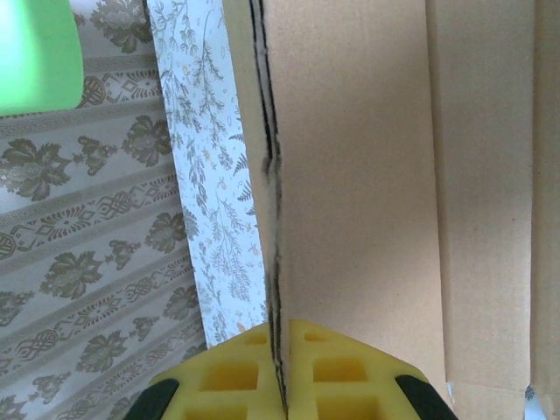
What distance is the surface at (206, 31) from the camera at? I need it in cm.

33.8 cm

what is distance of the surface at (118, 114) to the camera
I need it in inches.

16.2 in

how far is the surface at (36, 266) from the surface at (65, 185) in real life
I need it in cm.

10.1 cm

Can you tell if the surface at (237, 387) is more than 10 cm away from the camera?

no

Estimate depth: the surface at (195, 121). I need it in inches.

15.9 in

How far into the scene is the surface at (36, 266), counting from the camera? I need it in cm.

39.2 cm

